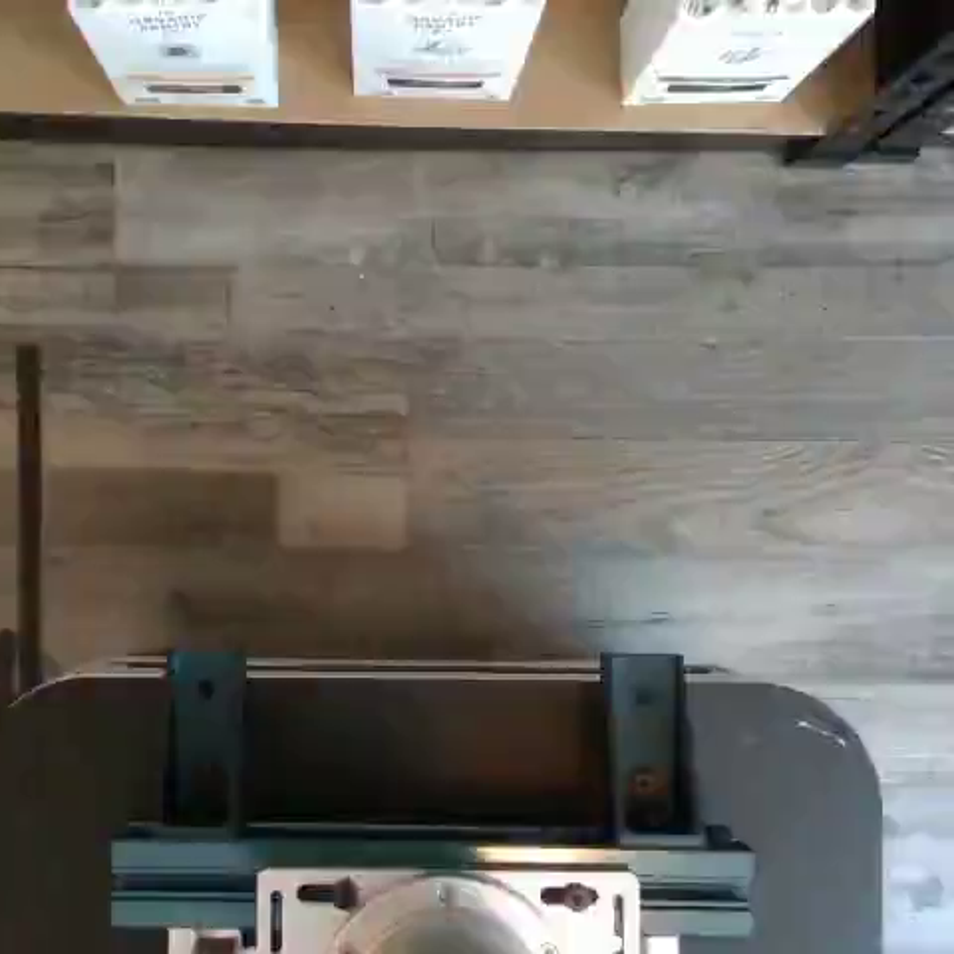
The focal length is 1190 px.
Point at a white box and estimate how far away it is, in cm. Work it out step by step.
Pixel: (690, 50)
Edge pixels: (621, 52), (831, 52)
Size in the image = 831 - 621 = 210 px
Real size ≈ 14.4 cm
Depth = focal length * real size / size in the image = 1190 * 14.4 / 210 = 81.6 cm
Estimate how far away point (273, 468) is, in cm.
99.4
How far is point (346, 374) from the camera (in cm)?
99.4
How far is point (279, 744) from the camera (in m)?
0.616
